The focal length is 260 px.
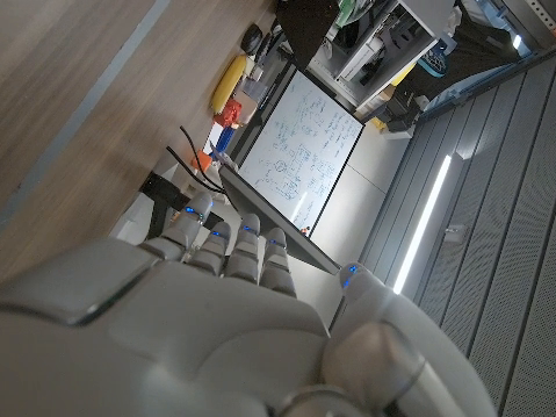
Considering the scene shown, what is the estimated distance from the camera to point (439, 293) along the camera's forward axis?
157.3cm

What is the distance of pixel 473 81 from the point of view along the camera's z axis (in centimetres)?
218.1

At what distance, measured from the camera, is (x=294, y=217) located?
2.08m

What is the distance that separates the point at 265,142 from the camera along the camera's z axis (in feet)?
6.84

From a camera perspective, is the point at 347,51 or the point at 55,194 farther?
the point at 347,51

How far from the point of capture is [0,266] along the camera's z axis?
0.25 meters

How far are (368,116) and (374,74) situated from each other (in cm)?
33.0

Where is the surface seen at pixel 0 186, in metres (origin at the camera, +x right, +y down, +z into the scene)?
(-0.205, -0.015, 0.204)

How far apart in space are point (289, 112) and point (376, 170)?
1.11 meters

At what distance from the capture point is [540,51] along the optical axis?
1.74 m

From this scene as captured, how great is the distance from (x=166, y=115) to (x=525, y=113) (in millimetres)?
2309

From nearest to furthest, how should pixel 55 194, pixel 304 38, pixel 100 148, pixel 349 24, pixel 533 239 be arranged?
pixel 55 194 < pixel 100 148 < pixel 304 38 < pixel 533 239 < pixel 349 24

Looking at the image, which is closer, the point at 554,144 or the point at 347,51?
the point at 554,144

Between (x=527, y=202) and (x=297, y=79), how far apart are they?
1804 millimetres

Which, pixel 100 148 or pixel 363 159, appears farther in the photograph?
pixel 363 159

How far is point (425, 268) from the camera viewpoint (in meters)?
1.76

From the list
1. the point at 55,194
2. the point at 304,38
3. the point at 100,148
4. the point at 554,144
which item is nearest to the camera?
the point at 55,194

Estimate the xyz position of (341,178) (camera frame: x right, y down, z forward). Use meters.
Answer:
(0.643, -0.276, 2.533)

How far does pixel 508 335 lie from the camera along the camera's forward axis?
1.14 metres

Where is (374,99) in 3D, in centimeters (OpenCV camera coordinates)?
(88.0, -91.3, 231.0)

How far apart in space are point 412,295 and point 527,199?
2.774ft

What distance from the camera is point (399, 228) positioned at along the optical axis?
2.23m

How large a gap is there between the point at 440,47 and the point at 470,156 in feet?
2.53
